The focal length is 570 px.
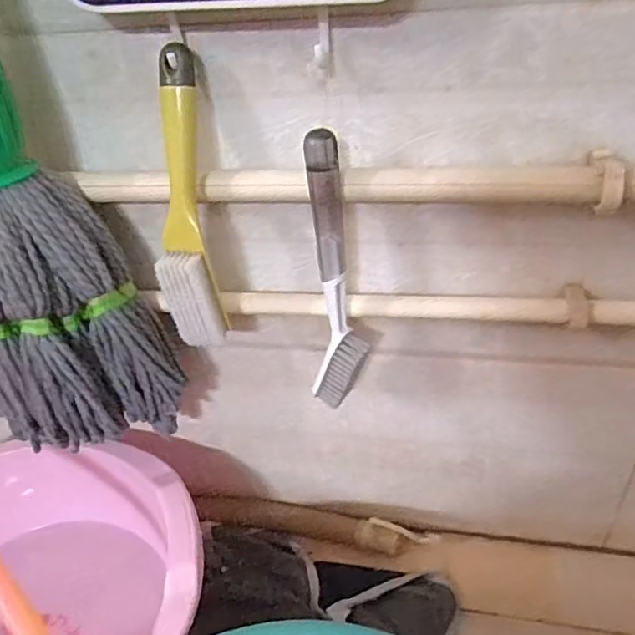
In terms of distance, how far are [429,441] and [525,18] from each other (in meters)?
0.420

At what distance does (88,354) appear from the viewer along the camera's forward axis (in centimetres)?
48.6

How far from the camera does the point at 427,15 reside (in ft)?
1.219

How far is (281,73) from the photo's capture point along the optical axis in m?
0.410

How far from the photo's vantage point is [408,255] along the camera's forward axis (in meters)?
0.492

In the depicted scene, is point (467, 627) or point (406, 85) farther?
point (467, 627)

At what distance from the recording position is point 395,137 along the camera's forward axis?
426 mm

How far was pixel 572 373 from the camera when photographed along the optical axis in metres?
0.547

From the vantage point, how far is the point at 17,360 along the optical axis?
1.546 feet

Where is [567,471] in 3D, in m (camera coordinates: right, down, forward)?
(0.278, 0.171, 0.633)

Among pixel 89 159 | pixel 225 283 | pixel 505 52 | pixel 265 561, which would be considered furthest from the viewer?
pixel 265 561

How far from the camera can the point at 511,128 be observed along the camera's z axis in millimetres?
407

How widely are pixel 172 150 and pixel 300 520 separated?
49.7 cm

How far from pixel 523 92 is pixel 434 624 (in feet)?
1.825

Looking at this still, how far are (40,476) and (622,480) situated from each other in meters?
0.700

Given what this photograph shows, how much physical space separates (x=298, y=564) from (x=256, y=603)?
64mm

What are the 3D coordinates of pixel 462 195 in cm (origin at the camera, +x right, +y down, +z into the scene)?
(10.4, -8.8, 41.0)

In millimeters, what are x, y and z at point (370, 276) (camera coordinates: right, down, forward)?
(48, -36, 512)

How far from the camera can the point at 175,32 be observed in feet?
1.312

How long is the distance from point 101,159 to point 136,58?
9.4 cm

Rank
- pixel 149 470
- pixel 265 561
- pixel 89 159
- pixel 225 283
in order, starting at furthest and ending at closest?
pixel 265 561 → pixel 149 470 → pixel 225 283 → pixel 89 159

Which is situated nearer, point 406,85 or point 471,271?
point 406,85
